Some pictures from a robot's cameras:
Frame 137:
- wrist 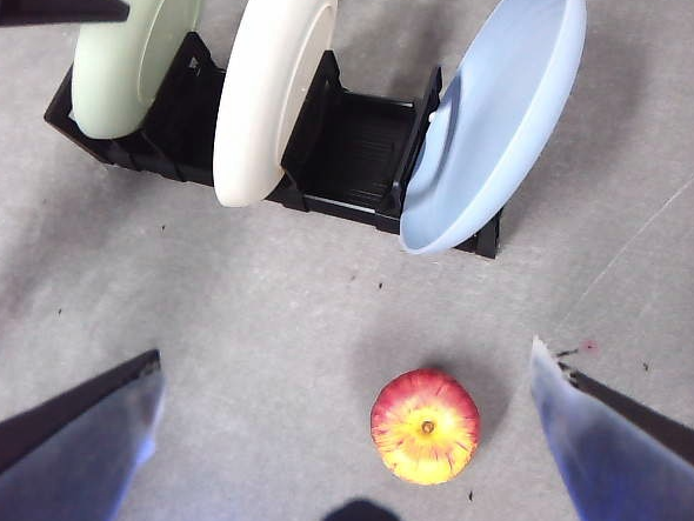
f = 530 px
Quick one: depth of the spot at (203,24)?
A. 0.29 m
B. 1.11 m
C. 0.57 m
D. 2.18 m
C.
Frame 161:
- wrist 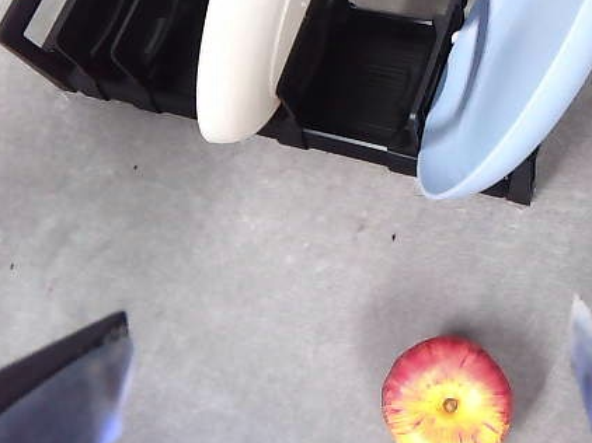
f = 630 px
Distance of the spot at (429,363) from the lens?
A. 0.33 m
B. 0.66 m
A.
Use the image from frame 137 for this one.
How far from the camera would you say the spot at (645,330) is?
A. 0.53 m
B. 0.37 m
B.
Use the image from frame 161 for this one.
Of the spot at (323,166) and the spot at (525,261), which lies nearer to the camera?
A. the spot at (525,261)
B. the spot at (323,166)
A.
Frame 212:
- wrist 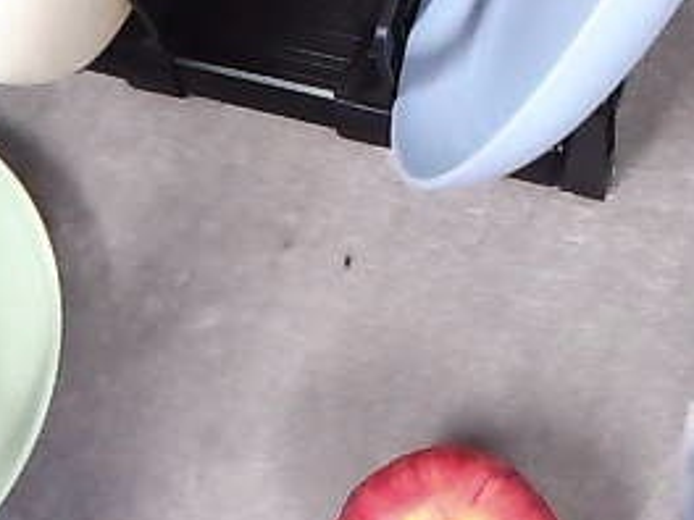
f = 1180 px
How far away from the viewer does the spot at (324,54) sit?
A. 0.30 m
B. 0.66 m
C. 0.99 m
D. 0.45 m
D.
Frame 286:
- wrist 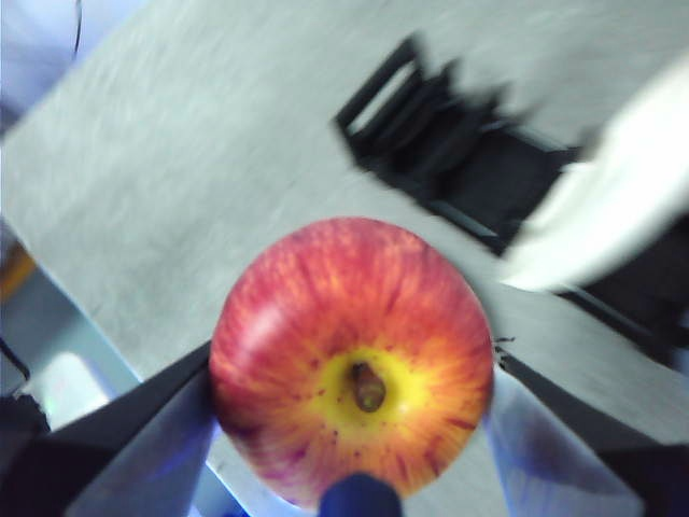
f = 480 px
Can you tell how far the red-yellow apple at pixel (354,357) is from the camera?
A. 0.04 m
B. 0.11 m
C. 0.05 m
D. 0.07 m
B.
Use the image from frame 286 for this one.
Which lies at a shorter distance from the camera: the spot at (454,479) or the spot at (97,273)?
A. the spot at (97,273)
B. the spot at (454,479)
B.
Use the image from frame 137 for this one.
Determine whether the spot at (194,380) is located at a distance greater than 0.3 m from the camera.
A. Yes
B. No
A.
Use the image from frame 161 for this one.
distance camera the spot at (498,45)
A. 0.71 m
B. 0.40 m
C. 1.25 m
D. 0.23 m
B.
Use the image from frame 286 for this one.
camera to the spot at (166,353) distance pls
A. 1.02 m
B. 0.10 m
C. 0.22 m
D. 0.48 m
D.
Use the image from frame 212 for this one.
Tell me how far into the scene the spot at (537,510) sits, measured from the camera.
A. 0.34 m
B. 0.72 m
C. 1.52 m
A.
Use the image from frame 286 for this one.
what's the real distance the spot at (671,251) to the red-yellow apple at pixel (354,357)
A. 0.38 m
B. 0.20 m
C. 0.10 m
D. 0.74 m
A.
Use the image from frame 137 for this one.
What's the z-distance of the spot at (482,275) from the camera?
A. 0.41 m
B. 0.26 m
A.
